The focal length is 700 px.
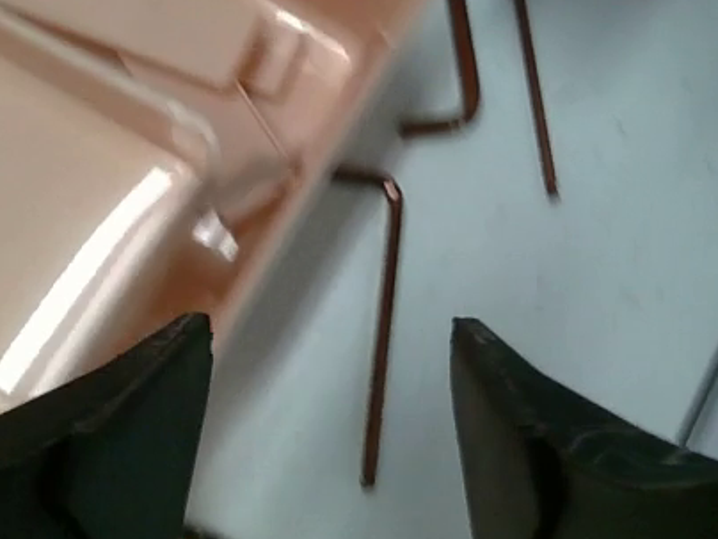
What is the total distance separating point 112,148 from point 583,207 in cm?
25.9

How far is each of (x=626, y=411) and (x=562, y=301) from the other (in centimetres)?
6.7

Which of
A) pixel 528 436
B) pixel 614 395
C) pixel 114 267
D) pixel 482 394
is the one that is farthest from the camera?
pixel 614 395

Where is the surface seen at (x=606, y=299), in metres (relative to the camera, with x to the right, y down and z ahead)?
(0.134, 0.016, 0.377)

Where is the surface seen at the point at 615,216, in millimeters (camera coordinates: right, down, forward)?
(141, -29, 383)

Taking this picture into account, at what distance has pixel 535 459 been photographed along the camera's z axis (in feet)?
0.259

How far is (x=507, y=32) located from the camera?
0.385m

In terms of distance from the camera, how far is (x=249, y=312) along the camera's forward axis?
13.72 inches

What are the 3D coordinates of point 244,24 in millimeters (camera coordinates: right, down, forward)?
(-55, -118, 333)

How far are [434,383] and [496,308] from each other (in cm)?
5.1

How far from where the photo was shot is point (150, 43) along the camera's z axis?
328mm

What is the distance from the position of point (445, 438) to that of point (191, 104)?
0.208 m

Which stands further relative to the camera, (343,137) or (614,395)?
(614,395)

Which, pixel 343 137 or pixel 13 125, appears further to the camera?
pixel 343 137

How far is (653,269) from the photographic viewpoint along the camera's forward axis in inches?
15.08

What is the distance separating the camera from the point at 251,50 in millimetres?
339

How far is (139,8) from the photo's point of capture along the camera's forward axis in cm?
33.1

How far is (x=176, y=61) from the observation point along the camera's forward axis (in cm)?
32.7

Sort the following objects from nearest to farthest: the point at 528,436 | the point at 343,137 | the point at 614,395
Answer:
the point at 528,436 → the point at 343,137 → the point at 614,395

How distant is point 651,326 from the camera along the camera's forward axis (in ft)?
1.245

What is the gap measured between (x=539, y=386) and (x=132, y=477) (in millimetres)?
60

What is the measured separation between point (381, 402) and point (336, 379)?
0.025m

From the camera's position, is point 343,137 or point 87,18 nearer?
point 343,137
